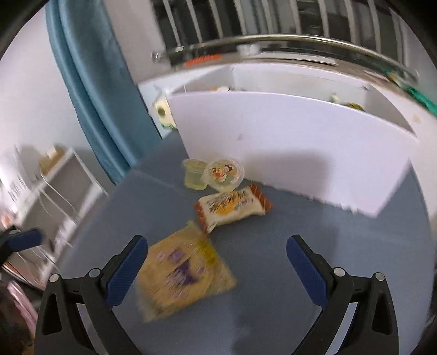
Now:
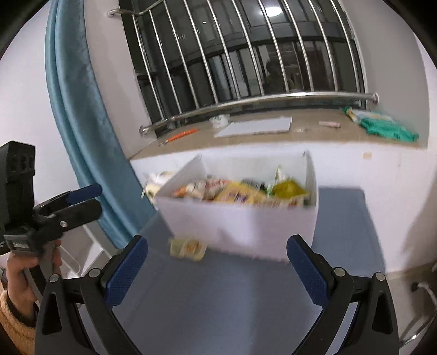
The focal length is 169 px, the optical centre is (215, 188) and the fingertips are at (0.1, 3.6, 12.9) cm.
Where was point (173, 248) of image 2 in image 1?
[190, 175]
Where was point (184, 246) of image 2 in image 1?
[207, 172]
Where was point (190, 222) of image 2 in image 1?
[217, 129]
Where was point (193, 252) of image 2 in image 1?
[223, 180]
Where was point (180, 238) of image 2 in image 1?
[199, 159]
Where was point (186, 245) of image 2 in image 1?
[210, 169]
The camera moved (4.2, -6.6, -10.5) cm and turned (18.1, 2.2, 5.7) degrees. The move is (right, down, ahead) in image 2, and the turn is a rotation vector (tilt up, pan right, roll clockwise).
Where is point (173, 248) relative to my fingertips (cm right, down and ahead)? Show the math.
In image 1: (190, 175)
Lens distortion: too large to triangulate
Estimated depth: about 31.6 cm
Right of the camera: about -8.3 cm
Down from the camera: about 12.0 cm
Offset = (right, down, depth) - fingertips = (-8.3, 12.0, 31.6) - (0.1, 3.6, 12.9) = (-8.4, 8.4, 18.7) cm
Between the fingers? no
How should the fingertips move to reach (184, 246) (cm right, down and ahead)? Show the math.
In image 1: (207, 172)
Lens distortion: too large to triangulate
Estimated depth: about 29.9 cm
Right of the camera: about -5.8 cm
Down from the camera: about 11.0 cm
Offset = (right, down, depth) - fingertips = (-5.8, 11.0, 29.9) - (0.1, 3.6, 12.9) = (-5.9, 7.4, 17.0) cm
Between the fingers? no
